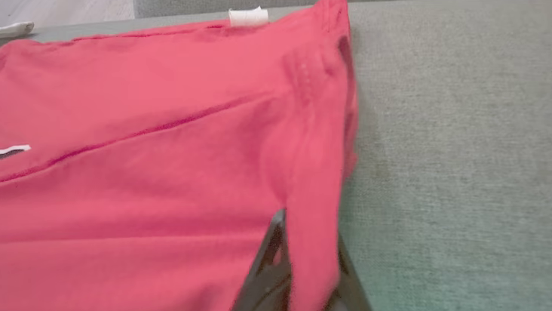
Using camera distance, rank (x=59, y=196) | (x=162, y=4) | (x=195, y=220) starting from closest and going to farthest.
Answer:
(x=195, y=220) < (x=59, y=196) < (x=162, y=4)

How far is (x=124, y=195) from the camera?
6.31 inches

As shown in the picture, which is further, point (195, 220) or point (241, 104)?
point (241, 104)

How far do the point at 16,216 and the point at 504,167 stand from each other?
0.697ft

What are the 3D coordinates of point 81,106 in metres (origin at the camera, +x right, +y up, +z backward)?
(-0.105, 0.026, -0.208)

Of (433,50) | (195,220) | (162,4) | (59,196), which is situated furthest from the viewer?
(162,4)

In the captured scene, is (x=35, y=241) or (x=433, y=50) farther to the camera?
(x=433, y=50)

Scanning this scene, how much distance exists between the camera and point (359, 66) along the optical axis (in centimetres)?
21.8

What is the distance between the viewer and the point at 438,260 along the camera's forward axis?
0.134 metres

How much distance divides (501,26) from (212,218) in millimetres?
222

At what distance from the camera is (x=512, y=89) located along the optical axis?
0.190 metres

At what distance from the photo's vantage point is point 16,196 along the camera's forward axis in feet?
0.557

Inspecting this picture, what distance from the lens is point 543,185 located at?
0.490 feet

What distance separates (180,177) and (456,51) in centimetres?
17.4

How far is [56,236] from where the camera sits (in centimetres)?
15.2

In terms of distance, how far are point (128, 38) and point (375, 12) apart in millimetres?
171

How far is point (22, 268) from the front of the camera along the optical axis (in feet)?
0.460

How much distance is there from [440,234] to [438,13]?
0.181m

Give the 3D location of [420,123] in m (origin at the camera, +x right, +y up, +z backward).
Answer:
(0.071, 0.016, -0.180)

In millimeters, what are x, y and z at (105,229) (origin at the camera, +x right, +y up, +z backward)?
(-69, -30, -151)

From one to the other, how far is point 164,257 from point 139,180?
43mm

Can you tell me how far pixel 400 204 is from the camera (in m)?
0.151

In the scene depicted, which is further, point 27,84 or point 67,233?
point 27,84
